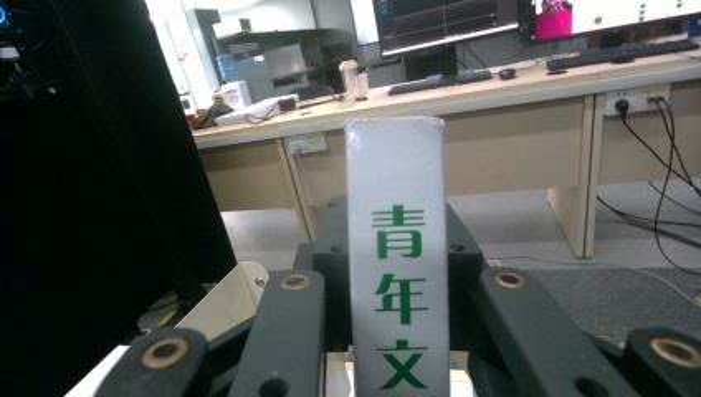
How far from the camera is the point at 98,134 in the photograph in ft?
4.110

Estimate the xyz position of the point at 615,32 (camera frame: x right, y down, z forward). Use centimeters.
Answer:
(106.0, -66.8, 142.4)

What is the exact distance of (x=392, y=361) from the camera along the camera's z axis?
0.076 m

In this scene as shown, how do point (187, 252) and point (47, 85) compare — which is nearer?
point (47, 85)

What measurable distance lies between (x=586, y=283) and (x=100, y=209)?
1.829m

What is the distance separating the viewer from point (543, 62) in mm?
1543

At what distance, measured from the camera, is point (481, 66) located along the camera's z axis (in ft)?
5.852

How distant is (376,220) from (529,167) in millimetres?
1469

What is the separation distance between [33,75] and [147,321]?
3.241 feet

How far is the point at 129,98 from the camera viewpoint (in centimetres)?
122.9

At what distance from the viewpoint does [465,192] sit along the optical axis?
147.8 centimetres

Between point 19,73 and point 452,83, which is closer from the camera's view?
point 19,73

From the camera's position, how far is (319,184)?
1.633 m

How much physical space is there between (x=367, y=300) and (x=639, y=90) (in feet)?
4.841

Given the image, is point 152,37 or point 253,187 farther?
point 253,187

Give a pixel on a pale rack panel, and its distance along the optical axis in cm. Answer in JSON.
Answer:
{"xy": [224, 301], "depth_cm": 29.9}

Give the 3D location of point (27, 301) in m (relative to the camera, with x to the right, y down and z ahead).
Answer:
(-0.976, 0.310, 1.078)

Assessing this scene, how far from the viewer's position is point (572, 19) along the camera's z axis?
143.9cm
